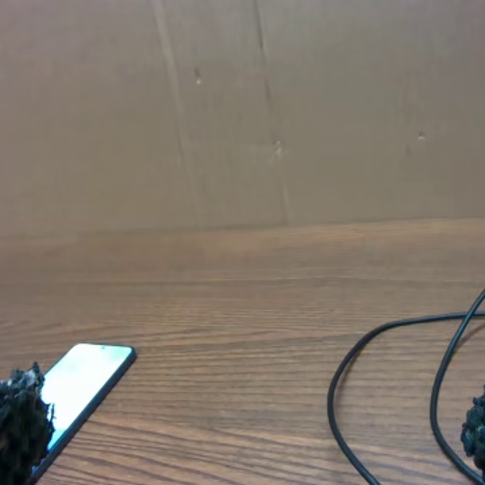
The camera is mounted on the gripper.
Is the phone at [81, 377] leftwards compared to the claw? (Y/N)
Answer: Y
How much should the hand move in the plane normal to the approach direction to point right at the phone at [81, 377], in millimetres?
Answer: 171 mm to the left, then 207 mm down
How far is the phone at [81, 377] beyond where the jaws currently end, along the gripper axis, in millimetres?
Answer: 235 mm
